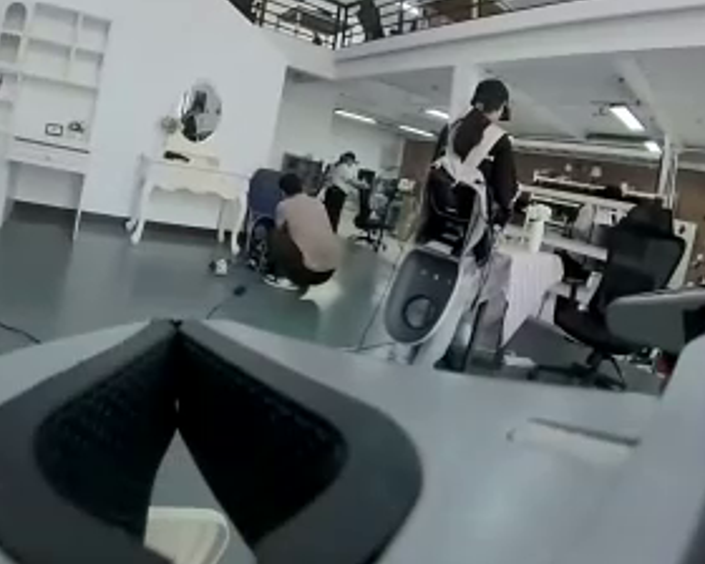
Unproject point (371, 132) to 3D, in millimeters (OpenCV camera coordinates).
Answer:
(546, -3084, 8086)

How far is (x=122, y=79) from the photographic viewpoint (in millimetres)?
2449

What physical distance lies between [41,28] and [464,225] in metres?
3.272

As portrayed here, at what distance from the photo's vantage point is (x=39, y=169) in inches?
94.30

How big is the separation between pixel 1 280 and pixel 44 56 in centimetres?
195.6

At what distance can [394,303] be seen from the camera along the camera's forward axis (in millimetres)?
2001

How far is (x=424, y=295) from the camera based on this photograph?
1972 mm

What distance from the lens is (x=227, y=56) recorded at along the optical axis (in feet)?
10.122

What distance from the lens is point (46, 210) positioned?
2640mm

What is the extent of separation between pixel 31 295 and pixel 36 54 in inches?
81.77

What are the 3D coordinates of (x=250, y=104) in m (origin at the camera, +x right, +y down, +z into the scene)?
(-0.922, -1.736, 3.455)

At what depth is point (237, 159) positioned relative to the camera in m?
3.591

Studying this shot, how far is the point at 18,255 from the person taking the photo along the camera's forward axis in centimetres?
179.5

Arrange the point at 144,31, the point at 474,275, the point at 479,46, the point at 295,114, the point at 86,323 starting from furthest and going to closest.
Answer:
the point at 295,114
the point at 479,46
the point at 144,31
the point at 474,275
the point at 86,323

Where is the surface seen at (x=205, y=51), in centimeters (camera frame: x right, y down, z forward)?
(-122.8, -209.5, 289.7)

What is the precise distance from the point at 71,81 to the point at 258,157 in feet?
6.714

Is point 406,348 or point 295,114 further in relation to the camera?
point 295,114

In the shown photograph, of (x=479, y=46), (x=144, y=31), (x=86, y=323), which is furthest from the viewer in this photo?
(x=479, y=46)

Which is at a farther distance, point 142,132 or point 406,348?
point 142,132

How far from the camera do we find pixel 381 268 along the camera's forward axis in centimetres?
470.3

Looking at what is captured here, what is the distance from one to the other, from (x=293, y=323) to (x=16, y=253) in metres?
1.848

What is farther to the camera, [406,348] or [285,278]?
[285,278]

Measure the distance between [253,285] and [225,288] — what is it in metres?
0.281
